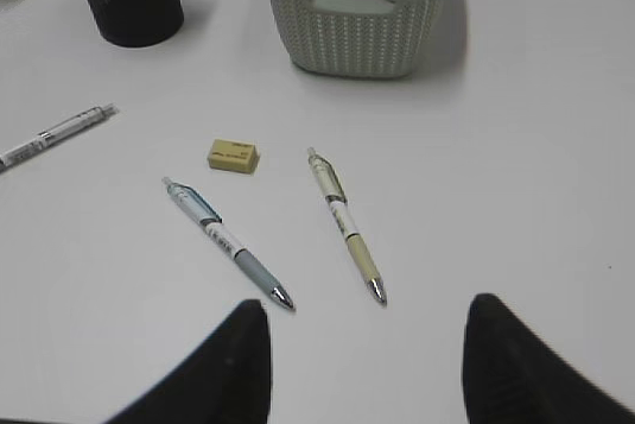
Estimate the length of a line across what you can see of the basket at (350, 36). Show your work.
Actual size ≈ 13.2 cm
Opposite edges: (274, 19), (436, 19)
Size in the image = 436 - 274 = 162 px
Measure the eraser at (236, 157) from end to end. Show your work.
Actual size ≈ 3.6 cm
Opposite edges: (209, 153), (257, 160)
Size in the image = √((257 - 209)² + (160 - 153)²) = 49 px
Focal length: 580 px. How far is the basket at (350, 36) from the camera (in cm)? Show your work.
Depth = focal length · actual size / size in the image = 580 · 13.2 / 162 = 47.3 cm
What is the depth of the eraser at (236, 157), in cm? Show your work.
Depth = focal length · actual size / size in the image = 580 · 3.6 / 49 = 42.6 cm
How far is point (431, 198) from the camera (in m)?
0.436
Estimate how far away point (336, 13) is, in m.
0.450
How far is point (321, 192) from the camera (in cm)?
43.4
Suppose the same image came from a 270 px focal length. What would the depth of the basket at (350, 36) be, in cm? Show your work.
Depth = focal length · actual size / size in the image = 270 · 13.2 / 162 = 22.0 cm
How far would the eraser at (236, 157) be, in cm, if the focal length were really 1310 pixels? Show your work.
Depth = focal length · actual size / size in the image = 1310 · 3.6 / 49 = 96.2 cm
